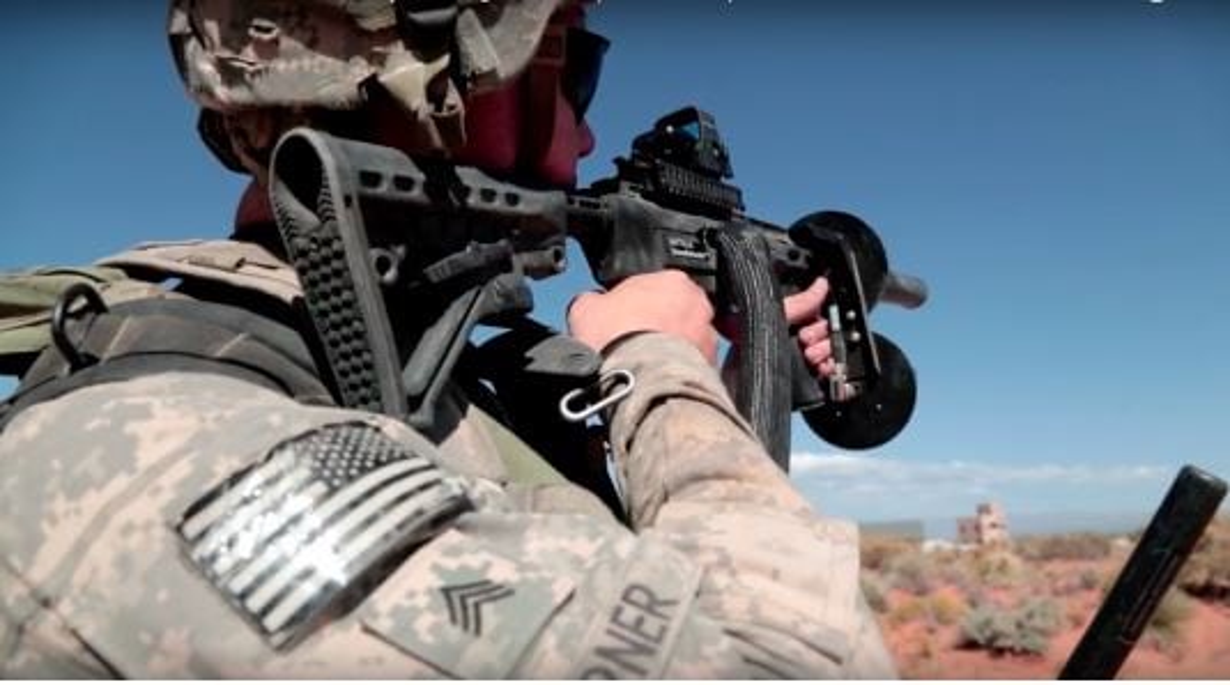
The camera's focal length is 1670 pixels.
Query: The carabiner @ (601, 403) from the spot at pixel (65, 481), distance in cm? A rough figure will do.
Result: roughly 41 cm
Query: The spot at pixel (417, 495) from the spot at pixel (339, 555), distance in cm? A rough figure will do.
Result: roughly 6 cm
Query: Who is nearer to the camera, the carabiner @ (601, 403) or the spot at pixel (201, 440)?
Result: the spot at pixel (201, 440)
